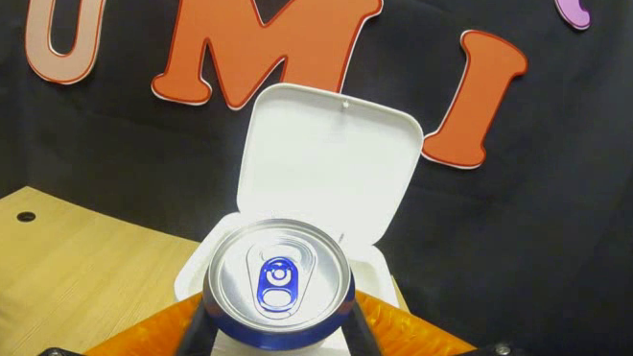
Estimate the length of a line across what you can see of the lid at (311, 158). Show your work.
Physical size ≈ 19.0 cm
Edges: (246, 138), (405, 188)
Size in the image = √((405 − 246)² + (188 − 138)²) = 167 px
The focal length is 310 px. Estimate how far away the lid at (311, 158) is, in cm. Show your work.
Distance from the camera = focal length × physical size ÷ size in the image = 310 × 19.0 ÷ 167 = 35.3 cm
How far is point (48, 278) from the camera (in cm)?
40.0
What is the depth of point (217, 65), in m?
0.487
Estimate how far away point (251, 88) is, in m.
0.500
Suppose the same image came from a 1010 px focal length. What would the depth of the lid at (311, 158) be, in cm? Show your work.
Distance from the camera = focal length × physical size ÷ size in the image = 1010 × 19.0 ÷ 167 = 114.9 cm
